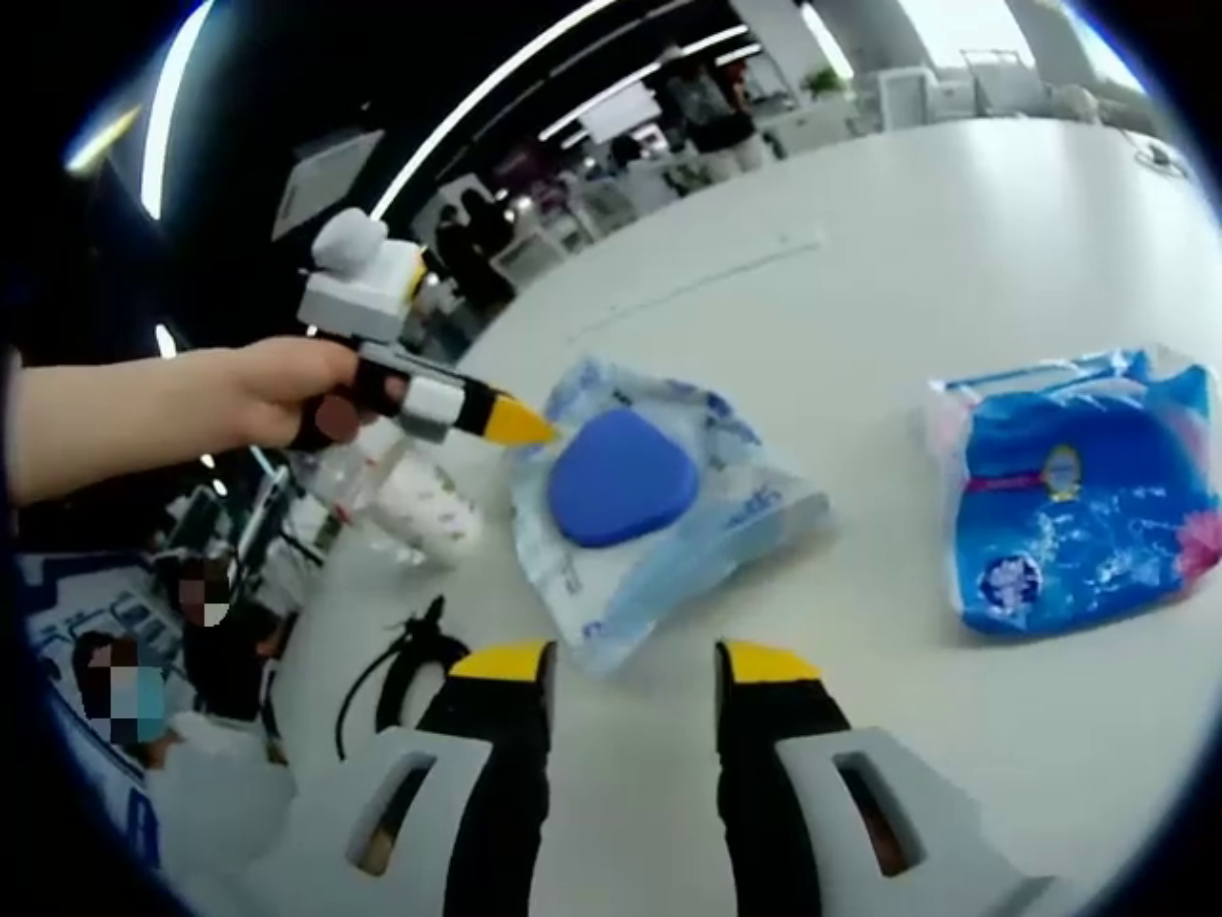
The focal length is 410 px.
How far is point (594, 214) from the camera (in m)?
2.952
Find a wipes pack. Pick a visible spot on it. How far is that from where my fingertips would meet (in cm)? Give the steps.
Where the fingertips would meet: at (663, 631), depth: about 12.8 cm
Wipes pack: at (608, 597), depth: about 15.4 cm
Forward = object depth - fingertip depth = 15.4 - 12.8 = 2.6 cm
Right of the fingertips: about -2.0 cm
Down from the fingertips: about -0.4 cm
Straight-line distance = sqrt(forward^2 + right^2 + down^2) = sqrt(2.6^2 + (-2.0)^2 + (-0.4)^2) = 3.3 cm
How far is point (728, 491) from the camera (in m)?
0.161
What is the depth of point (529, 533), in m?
0.214
